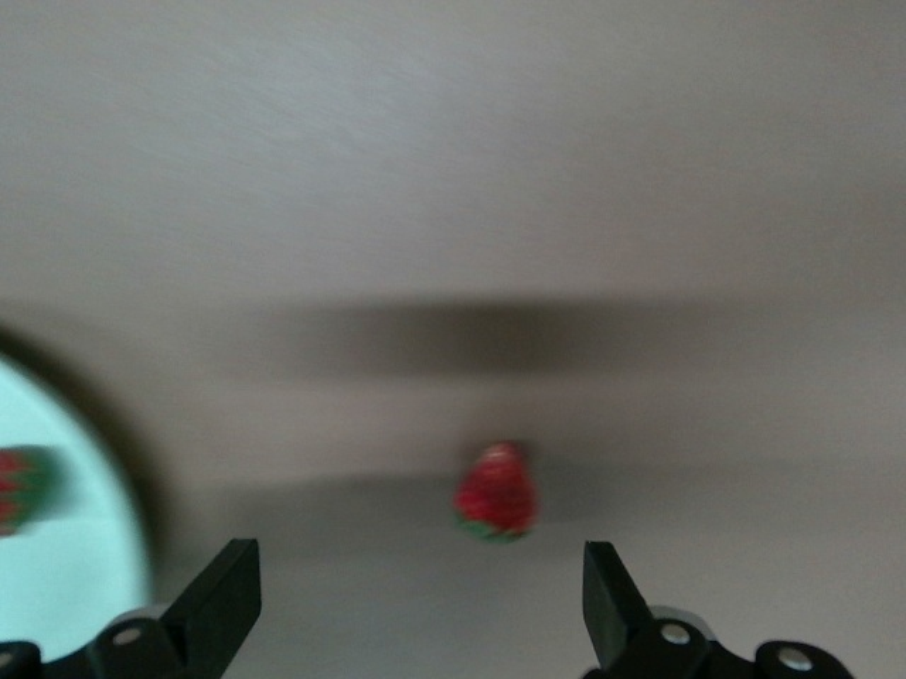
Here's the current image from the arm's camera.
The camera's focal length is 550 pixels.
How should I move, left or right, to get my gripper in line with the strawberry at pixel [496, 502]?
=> right
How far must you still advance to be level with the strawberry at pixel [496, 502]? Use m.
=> approximately 0.04 metres
